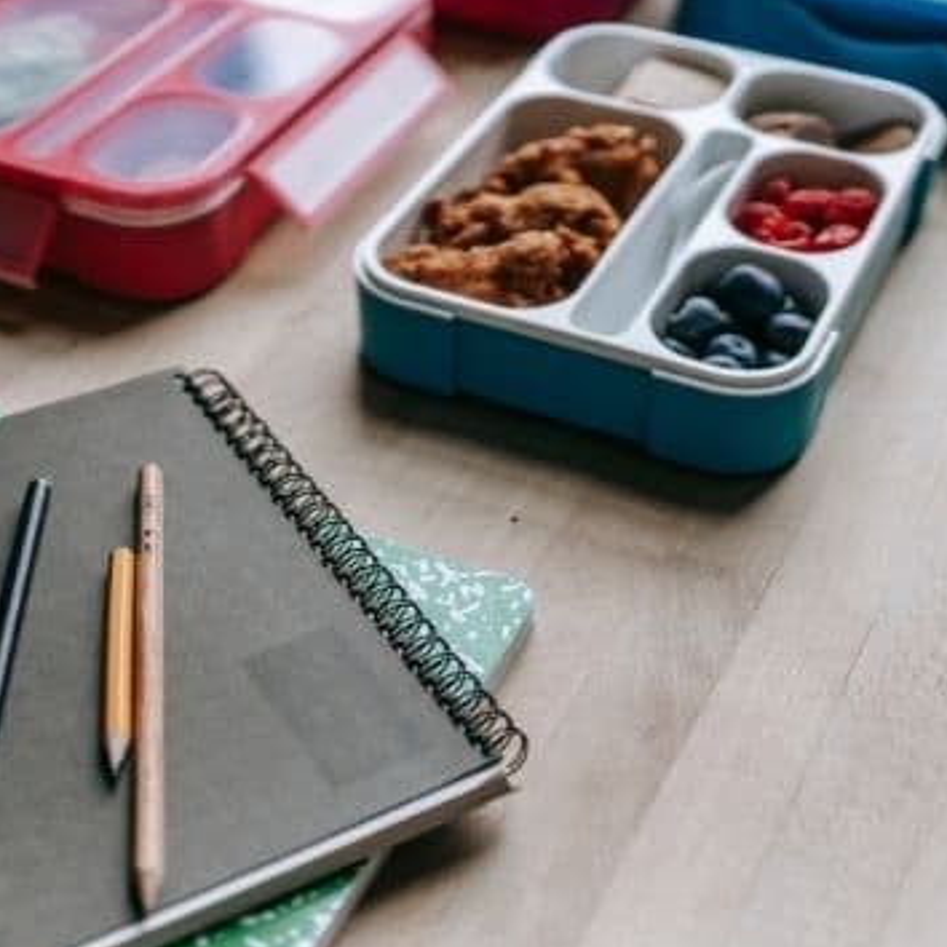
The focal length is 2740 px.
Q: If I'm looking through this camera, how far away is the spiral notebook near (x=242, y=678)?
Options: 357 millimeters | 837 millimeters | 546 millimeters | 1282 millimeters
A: 837 millimeters
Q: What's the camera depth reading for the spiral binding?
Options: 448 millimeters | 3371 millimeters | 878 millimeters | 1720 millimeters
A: 878 millimeters
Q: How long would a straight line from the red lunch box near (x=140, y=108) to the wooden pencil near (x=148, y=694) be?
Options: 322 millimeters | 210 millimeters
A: 322 millimeters
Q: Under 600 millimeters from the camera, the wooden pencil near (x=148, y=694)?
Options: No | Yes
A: No
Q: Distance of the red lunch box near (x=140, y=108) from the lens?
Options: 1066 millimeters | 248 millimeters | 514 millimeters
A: 1066 millimeters
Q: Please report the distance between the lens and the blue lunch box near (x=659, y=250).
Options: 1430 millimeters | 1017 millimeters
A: 1017 millimeters
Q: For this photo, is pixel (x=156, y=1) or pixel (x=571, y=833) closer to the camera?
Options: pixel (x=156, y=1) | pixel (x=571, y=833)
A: pixel (x=571, y=833)
